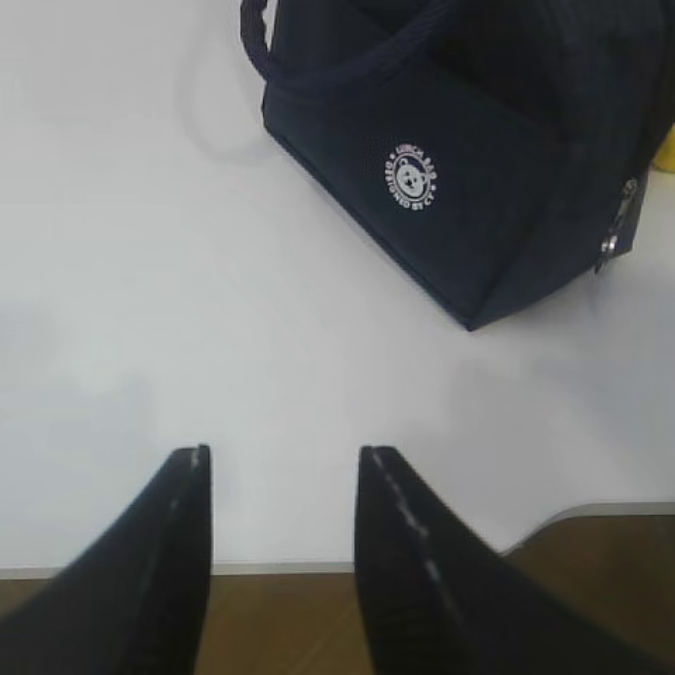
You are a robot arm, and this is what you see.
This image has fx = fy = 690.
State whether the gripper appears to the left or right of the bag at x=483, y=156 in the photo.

left

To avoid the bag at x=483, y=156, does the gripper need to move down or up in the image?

down

